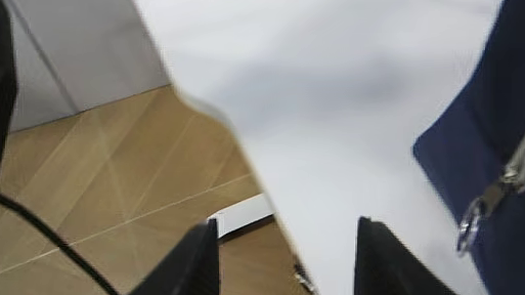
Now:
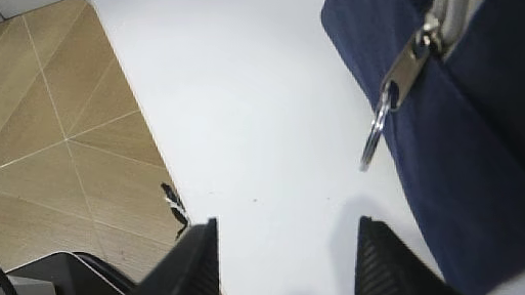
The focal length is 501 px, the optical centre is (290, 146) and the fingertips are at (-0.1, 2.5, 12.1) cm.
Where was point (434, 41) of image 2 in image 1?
[512, 182]
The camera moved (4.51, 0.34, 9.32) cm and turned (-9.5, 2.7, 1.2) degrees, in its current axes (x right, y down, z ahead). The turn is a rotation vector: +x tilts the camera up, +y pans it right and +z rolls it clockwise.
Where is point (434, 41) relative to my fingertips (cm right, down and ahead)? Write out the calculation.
In image 1: (512, 182)
Lens distortion: small
Without the rotation = (512, 182) rotated by (9.5, -2.7, -1.2) degrees = (485, 94)
Disparity in y = 94 - 41 = 53 px
Pixels from centre = 94 - 146 = -52 px
Depth = (focal length * move down - pixels from centre * move ahead) / disparity = (501 * 0.34 - (-52) * 9.32) / 53 = (170.34 - (-484.64)) / 53 = 654.98 / 53 = 12.4 cm
Right of the camera = (x - centre x) * depth / focal length = (434 - 290) * 12.4 / 501 = 3.6 cm
Down from the camera = (y - centre y) * depth / focal length = (41 - 146) * 12.4 / 501 = -2.6 cm
From the fingertips = (right, down, depth) - fingertips = (3.6, -2.6, 12.4) - (-0.1, 2.5, 12.1) = (3.7, -5.1, 0.3) cm
Between the fingers? no
